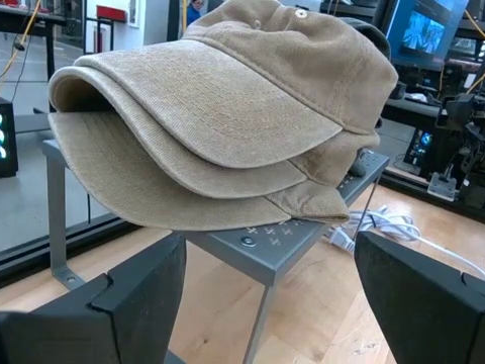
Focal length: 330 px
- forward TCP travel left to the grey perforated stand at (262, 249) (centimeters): 6.2
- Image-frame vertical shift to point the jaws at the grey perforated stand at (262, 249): down
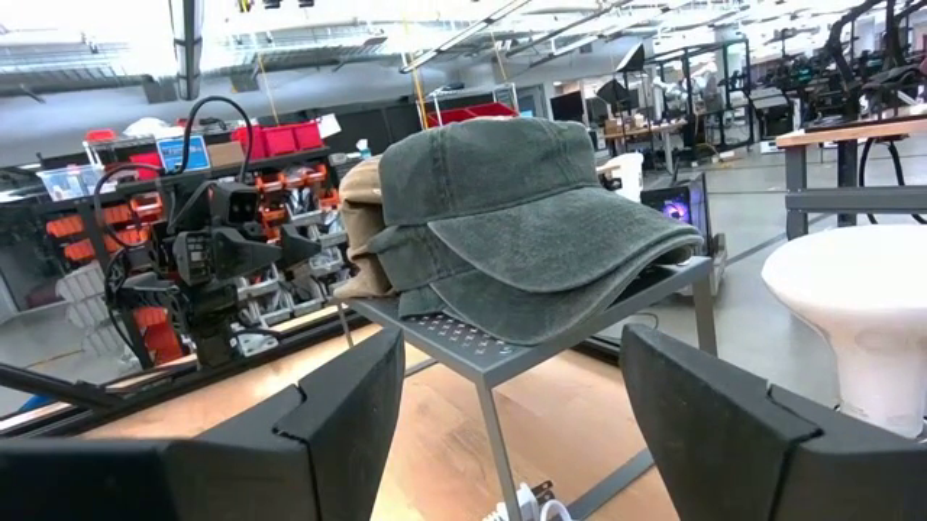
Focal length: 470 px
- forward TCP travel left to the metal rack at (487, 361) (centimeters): 14.0
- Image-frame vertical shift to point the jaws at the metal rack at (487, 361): down
